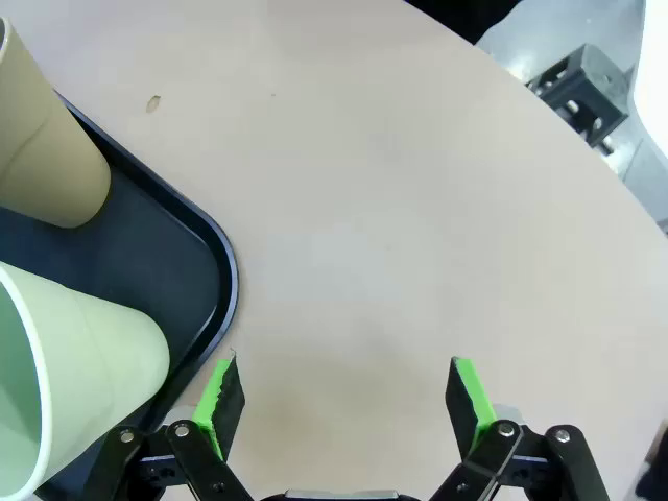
Query: How far away does the spot at pixel <415, 209> sit from the point where this was shot?
[a] 577 mm
[b] 274 mm
[c] 1216 mm
[d] 130 mm
Result: [b] 274 mm
Query: i need the depth for the spot at pixel <332, 153>
[a] 1947 mm
[b] 1009 mm
[c] 523 mm
[d] 271 mm
Result: [d] 271 mm
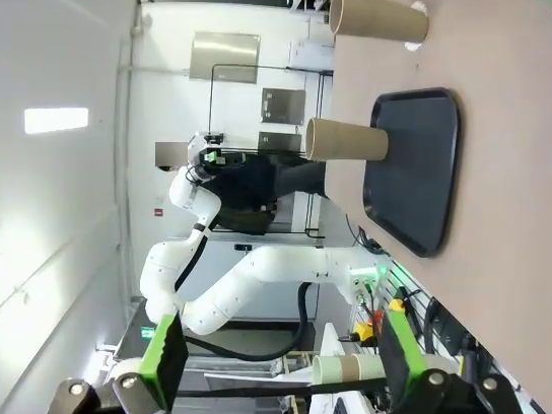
Query: How far away does the spot at pixel <157, 9> sit from the point where this was shot?
[a] 3933 mm
[b] 6640 mm
[c] 11209 mm
Result: [a] 3933 mm
Query: i need the depth for the spot at pixel <285, 228>
[a] 2178 mm
[b] 9602 mm
[c] 4573 mm
[d] 20160 mm
Result: [c] 4573 mm
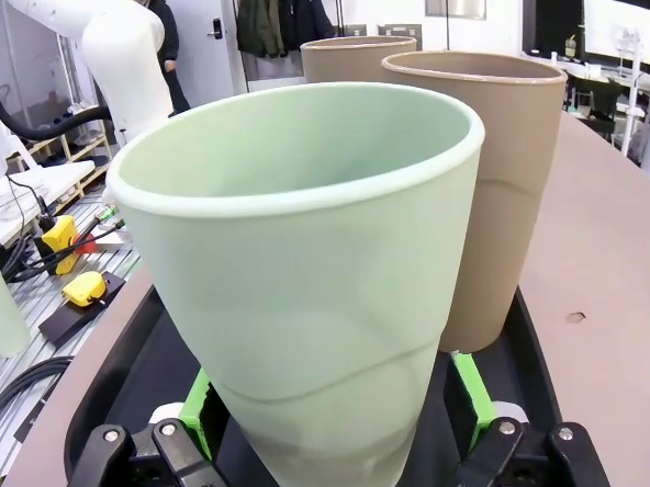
Query: How far away does the spot at pixel <493, 274> sit from the point where this was shot?
[a] 605 mm
[b] 1105 mm
[c] 181 mm
[d] 331 mm
Result: [c] 181 mm
Query: i need the depth for the spot at pixel <513, 479>
[a] 18 mm
[b] 40 mm
[c] 86 mm
[d] 187 mm
Result: [c] 86 mm
